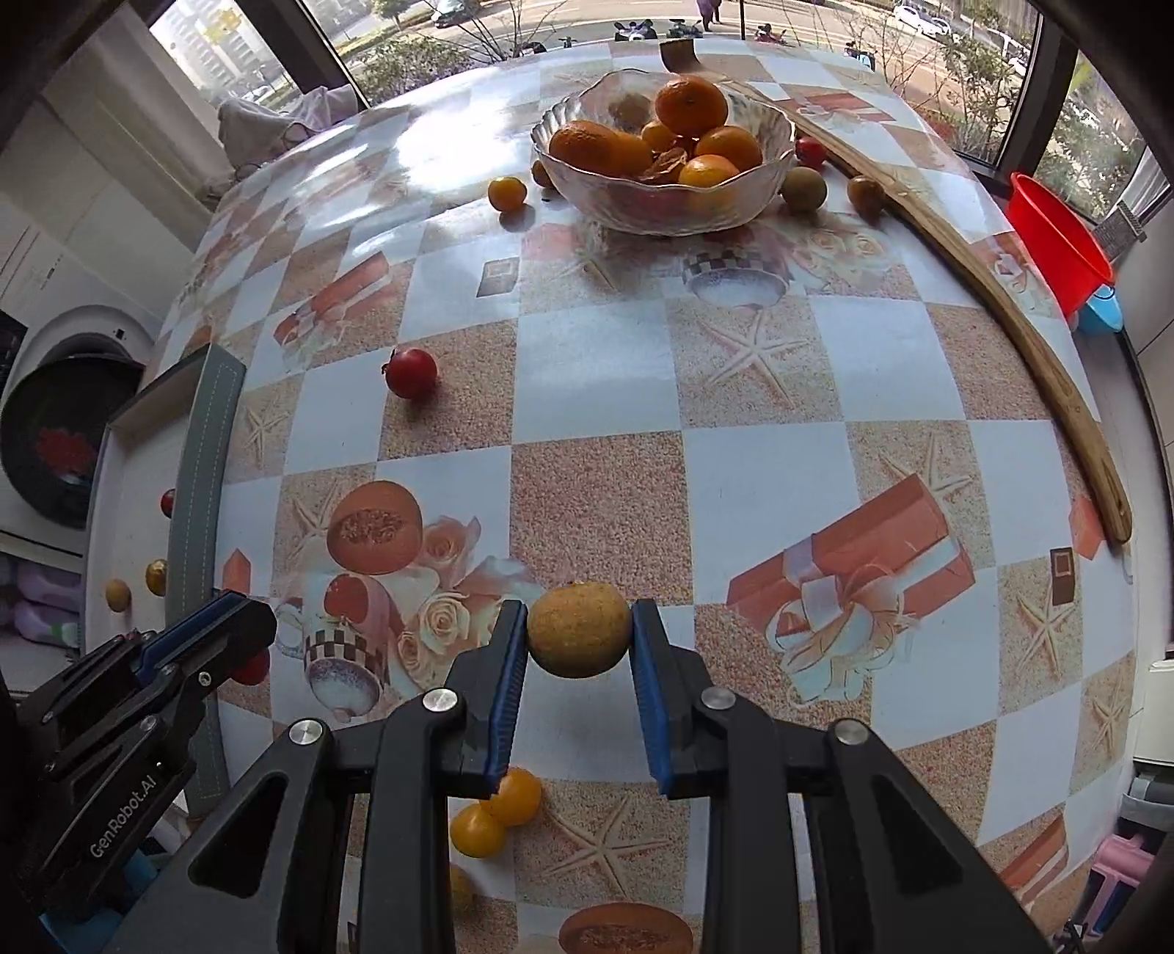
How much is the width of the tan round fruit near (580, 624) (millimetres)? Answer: 26
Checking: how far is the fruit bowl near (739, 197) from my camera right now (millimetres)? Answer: 146
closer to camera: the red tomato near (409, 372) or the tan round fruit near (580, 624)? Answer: tan round fruit
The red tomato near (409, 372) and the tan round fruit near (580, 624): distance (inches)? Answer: 5.2
